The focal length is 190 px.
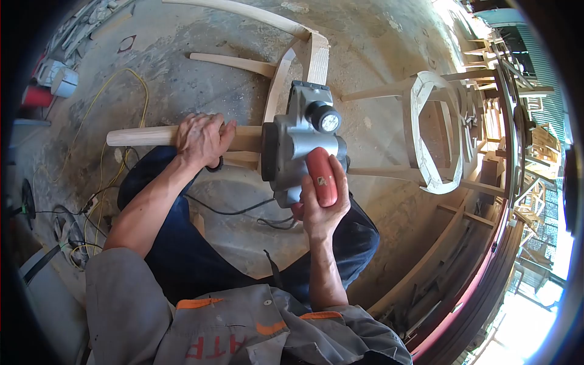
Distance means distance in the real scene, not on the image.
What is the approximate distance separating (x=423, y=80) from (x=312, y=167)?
61.7 cm

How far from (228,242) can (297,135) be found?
0.717m

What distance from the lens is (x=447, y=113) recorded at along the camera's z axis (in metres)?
0.779

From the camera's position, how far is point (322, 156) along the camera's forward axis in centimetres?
29.8

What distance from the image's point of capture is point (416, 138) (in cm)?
49.9

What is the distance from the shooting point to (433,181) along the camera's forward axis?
0.575 meters

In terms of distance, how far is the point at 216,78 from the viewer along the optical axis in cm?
67.9

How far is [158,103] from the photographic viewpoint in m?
0.618

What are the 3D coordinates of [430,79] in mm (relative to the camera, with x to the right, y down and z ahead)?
(542, -439, 481)

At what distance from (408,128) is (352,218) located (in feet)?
1.150

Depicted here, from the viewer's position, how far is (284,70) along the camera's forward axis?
0.640 meters

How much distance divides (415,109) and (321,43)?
380 mm

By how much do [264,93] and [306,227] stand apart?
698 millimetres

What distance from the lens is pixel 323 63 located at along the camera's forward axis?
1.098 ft

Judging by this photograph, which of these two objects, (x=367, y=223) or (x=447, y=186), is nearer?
(x=367, y=223)

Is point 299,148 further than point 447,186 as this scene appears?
No

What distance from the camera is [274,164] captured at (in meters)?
0.349

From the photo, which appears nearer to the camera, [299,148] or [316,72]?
[299,148]

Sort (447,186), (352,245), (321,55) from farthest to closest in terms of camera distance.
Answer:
1. (447,186)
2. (352,245)
3. (321,55)

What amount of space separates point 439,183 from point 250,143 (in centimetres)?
72.5

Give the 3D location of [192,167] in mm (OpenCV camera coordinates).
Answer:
(-175, -42, 296)

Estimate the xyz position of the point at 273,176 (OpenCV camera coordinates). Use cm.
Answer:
(-3.6, -2.9, 36.1)

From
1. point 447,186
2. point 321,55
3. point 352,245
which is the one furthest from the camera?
point 447,186
